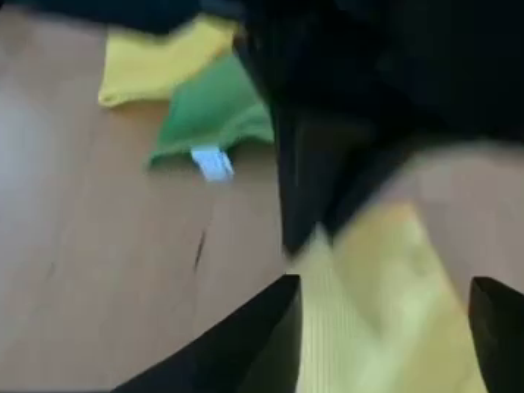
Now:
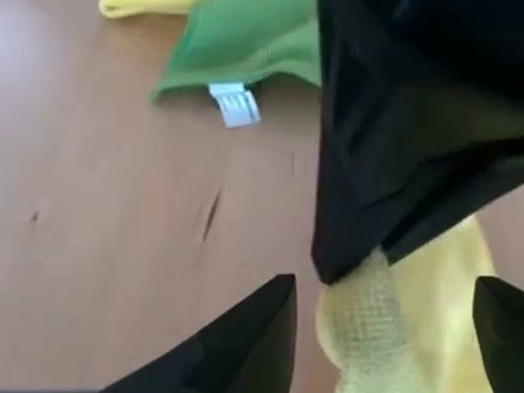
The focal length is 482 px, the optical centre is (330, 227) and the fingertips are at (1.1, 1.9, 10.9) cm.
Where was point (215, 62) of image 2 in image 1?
[194, 133]
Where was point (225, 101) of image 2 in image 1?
[204, 162]
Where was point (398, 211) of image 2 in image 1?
[324, 198]
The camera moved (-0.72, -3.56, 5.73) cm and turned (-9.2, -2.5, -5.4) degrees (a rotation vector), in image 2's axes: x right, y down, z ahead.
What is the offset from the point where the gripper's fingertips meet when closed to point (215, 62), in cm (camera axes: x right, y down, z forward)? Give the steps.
In image 1: (194, 133)
Lens distortion: small
With the camera's turn undone = (194, 133) rotated by (9.2, 2.5, 5.4) degrees = (224, 39)
Parallax in y = 39 - 62 = -23 px
Pixels from centre = 39 - 227 = -188 px
Depth = (focal length * move down - pixels from centre * move ahead) / parallax = (482 * (-3.56) - (-188) * 5.73) / (-23) = (-1715.92 - (-1077.24)) / (-23) = -638.68 / (-23) = 27.8 cm
Right of the camera = (x - centre x) * depth / focal length = (215 - 330) * 27.8 / 482 = -6.6 cm
Down from the camera = (y - centre y) * depth / focal length = (62 - 227) * 27.8 / 482 = -9.5 cm
Offset = (right, down, depth) - fingertips = (-6.6, -9.5, 27.8) - (1.1, 1.9, 10.9) = (-7.7, -11.4, 16.9) cm
Would closing now pinch that exact spot? no
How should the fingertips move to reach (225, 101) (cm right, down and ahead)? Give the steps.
In image 1: (204, 162)
Lens distortion: small
With the camera's turn undone = (204, 162) rotated by (9.2, 2.5, 5.4) degrees = (233, 71)
Parallax in y = 71 - 101 = -30 px
Pixels from centre = 71 - 227 = -156 px
Depth = (focal length * move down - pixels from centre * move ahead) / parallax = (482 * (-3.56) - (-156) * 5.73) / (-30) = (-1715.92 - (-893.88)) / (-30) = -822.04 / (-30) = 27.4 cm
Right of the camera = (x - centre x) * depth / focal length = (225 - 330) * 27.4 / 482 = -6.0 cm
Down from the camera = (y - centre y) * depth / focal length = (101 - 227) * 27.4 / 482 = -7.2 cm
Offset = (right, down, depth) - fingertips = (-6.0, -7.2, 27.4) - (1.1, 1.9, 10.9) = (-7.1, -9.1, 16.5) cm
Would closing now pinch that exact spot? no
